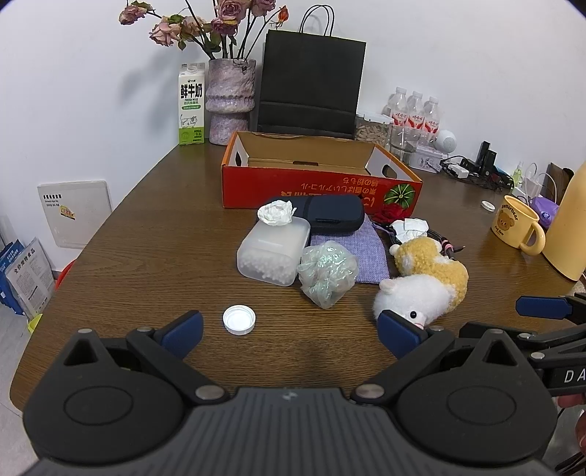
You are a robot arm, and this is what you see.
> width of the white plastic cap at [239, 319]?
Somewhere near 3.1 centimeters.
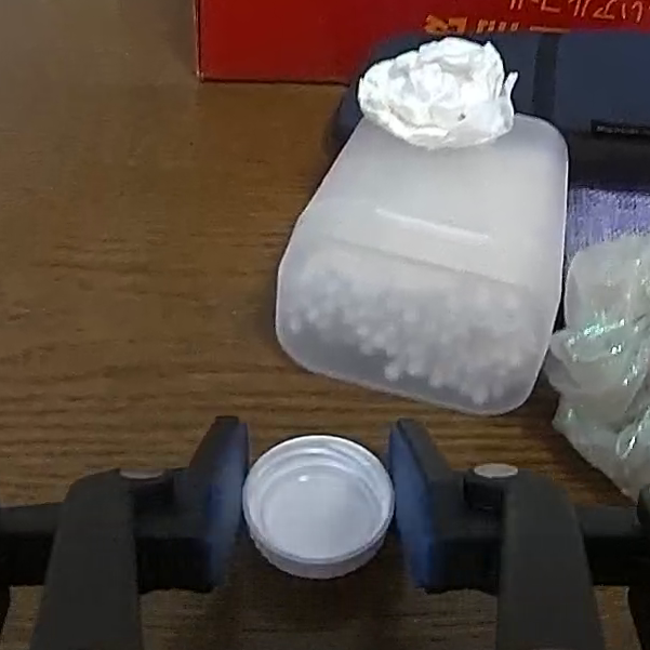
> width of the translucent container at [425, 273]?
Somewhere near 6.4 centimeters.
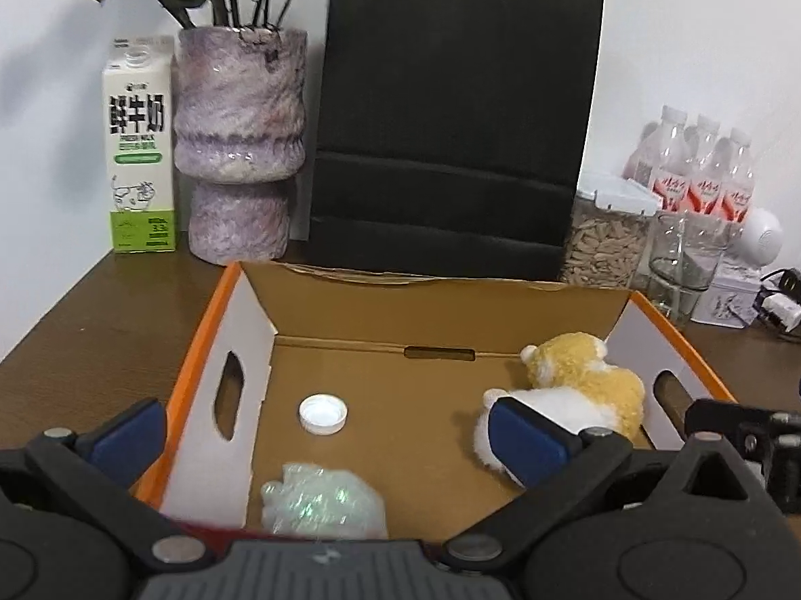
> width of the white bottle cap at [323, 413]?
Somewhere near 3.2 centimeters.
